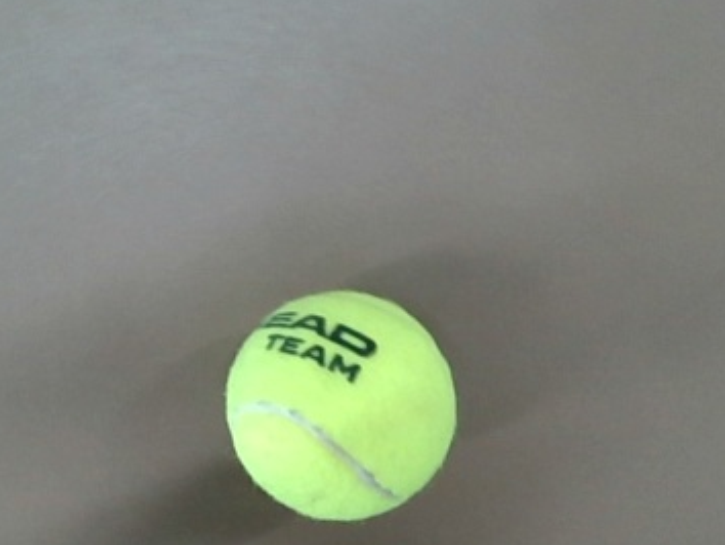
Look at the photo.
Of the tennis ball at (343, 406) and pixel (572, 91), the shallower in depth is the tennis ball at (343, 406).
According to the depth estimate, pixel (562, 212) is 262mm from the camera.
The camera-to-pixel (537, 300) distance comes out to 265mm.
